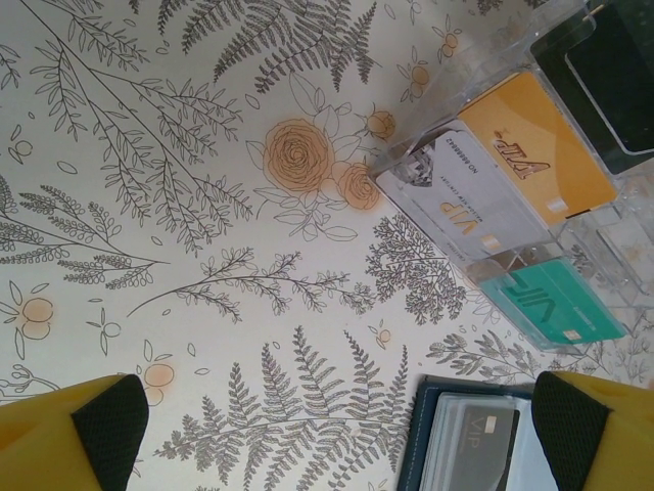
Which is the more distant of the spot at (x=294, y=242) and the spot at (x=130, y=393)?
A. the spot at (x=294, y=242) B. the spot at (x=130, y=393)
A
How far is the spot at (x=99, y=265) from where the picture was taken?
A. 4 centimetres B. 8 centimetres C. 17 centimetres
C
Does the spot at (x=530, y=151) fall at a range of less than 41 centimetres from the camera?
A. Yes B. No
A
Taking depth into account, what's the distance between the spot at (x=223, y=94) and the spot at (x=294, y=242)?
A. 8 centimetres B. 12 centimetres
A
